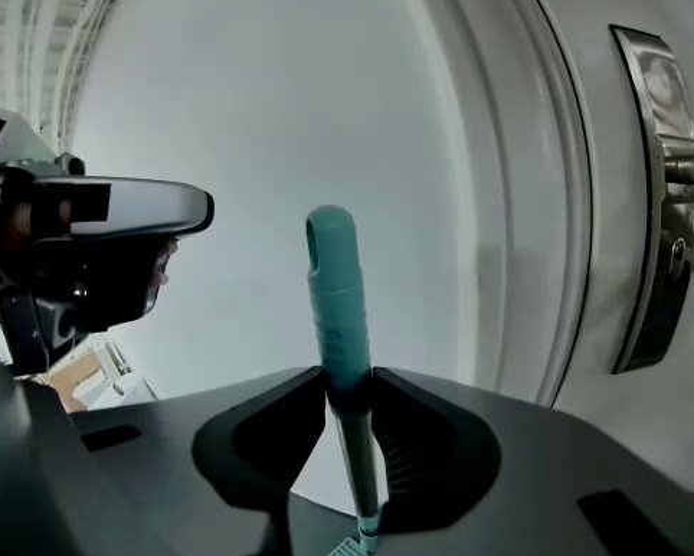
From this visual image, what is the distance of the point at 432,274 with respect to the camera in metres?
0.210

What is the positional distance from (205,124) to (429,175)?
0.988 feet

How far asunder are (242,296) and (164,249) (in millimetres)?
181

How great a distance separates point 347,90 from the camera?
16.8 cm

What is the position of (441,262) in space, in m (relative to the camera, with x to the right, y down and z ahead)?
(0.094, -0.014, 0.205)

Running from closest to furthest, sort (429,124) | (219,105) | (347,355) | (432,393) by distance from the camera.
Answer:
1. (432,393)
2. (347,355)
3. (429,124)
4. (219,105)

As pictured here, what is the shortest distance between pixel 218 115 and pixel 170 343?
437 mm

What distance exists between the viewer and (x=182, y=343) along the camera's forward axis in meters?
0.373

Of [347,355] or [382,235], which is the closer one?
[347,355]

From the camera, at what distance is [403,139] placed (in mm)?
174

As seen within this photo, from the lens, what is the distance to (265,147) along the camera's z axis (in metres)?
0.209

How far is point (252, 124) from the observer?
0.204 metres

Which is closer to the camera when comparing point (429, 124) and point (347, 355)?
point (347, 355)

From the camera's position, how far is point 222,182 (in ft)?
0.808

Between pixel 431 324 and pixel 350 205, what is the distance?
0.153m

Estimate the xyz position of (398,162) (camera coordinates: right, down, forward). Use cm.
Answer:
(4.8, -10.8, 18.3)

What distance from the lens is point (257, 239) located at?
25.7 cm

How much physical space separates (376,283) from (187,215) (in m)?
0.174

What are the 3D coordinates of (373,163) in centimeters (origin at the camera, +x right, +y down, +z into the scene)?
(2.5, -10.8, 18.8)

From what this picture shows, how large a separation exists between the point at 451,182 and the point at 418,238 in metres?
0.063

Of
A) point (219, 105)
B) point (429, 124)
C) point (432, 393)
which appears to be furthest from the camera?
point (219, 105)

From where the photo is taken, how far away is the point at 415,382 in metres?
0.083

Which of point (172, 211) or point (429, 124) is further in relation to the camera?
point (429, 124)
